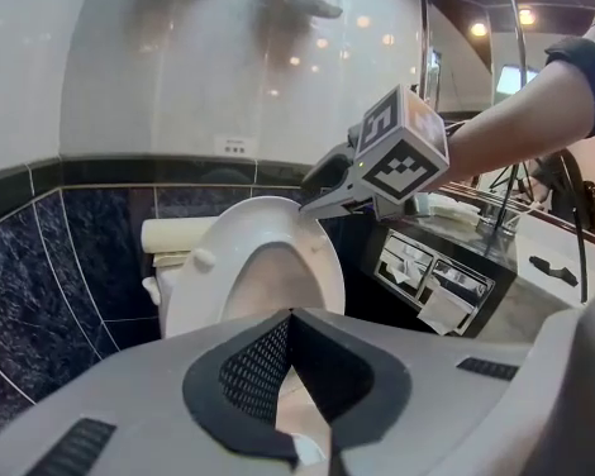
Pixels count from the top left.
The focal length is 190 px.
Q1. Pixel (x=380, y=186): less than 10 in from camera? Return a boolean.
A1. true

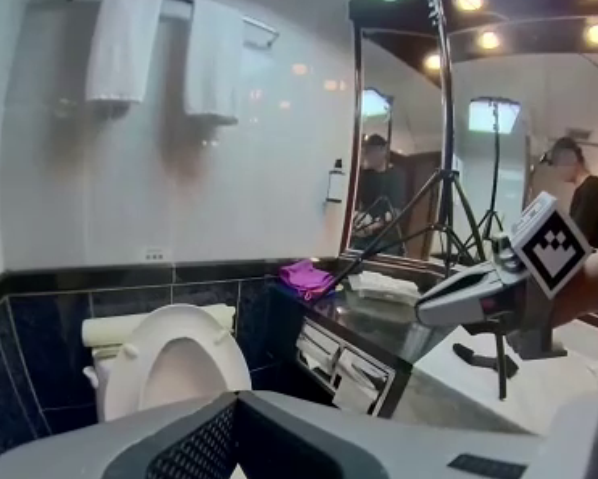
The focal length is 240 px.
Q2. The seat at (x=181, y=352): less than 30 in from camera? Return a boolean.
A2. true

